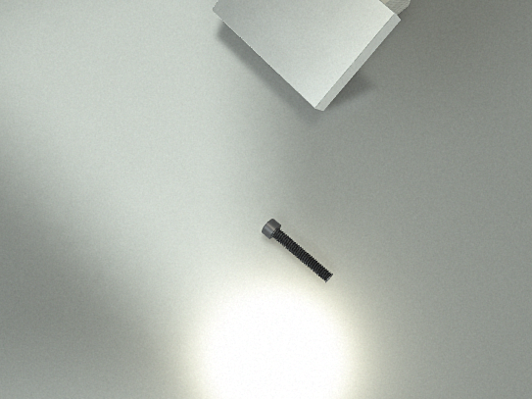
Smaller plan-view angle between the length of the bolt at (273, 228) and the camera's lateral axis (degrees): 42
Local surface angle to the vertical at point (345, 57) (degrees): 58
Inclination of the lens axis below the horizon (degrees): 70
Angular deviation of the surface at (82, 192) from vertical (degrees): 90
